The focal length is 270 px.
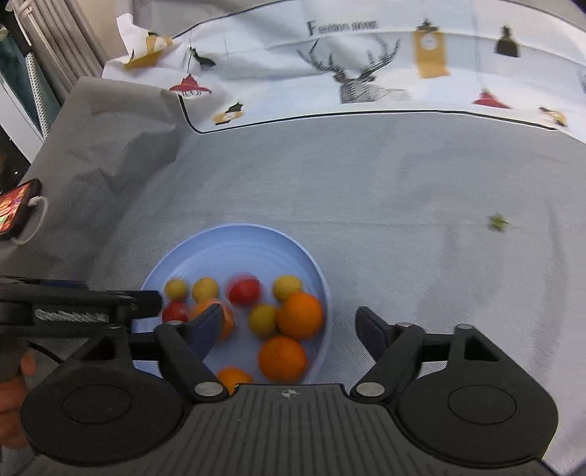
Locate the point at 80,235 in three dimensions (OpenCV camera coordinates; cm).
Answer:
(-25.5, -1.2, 26.2)

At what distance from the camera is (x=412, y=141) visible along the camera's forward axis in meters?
0.322

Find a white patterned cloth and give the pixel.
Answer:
(366, 66)

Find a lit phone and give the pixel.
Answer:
(17, 212)

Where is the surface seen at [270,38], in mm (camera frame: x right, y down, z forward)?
(-37, -381, 398)

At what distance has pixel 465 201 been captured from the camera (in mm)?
257

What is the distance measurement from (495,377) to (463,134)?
37.5cm

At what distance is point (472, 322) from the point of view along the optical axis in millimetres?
191

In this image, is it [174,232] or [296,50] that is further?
[296,50]

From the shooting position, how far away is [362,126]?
0.361 meters

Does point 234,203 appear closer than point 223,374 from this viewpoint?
No

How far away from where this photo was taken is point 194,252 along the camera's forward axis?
28.8cm

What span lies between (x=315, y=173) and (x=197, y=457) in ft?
1.063

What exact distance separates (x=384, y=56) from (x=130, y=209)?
1.627ft

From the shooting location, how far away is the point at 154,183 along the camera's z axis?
1.263 feet

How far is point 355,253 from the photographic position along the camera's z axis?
0.260 meters

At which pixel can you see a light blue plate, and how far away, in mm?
(234, 249), 282 mm

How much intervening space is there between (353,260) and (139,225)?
286 mm

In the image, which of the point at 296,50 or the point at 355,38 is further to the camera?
the point at 296,50

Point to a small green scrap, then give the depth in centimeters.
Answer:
[496, 222], 23.3 centimeters

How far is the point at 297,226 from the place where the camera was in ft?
0.964
